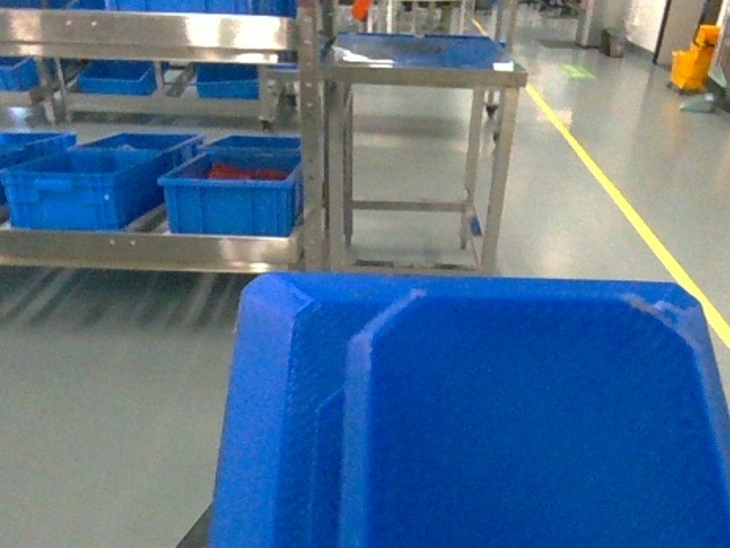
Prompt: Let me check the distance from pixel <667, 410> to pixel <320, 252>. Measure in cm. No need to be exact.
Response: ~184 cm

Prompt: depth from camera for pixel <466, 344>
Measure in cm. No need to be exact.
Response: ~6 cm

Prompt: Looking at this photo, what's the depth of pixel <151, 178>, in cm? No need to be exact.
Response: ~200 cm

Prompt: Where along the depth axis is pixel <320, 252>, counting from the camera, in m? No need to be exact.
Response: ~1.89 m

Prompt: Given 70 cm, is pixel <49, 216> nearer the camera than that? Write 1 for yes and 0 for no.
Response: 0

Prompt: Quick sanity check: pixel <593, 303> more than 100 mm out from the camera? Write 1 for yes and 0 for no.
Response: 0

